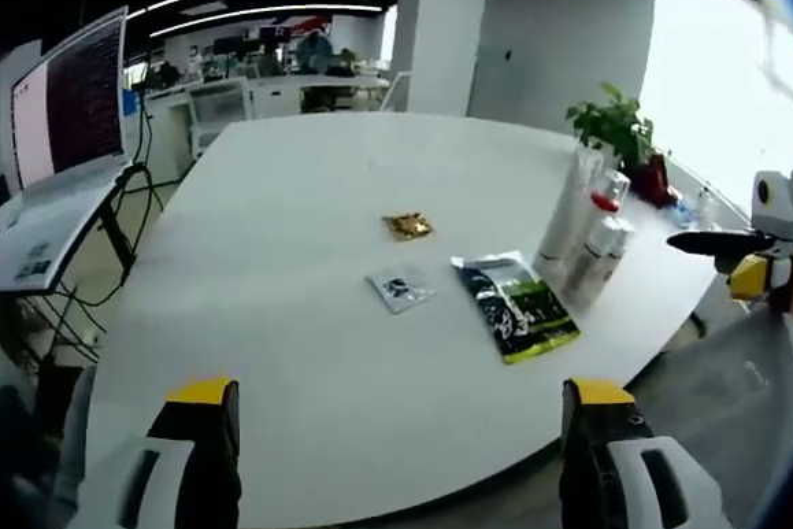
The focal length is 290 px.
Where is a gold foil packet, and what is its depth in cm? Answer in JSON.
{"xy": [407, 226], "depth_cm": 43.1}
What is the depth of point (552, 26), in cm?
199.8
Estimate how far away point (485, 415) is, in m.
0.22
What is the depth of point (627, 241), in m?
0.28
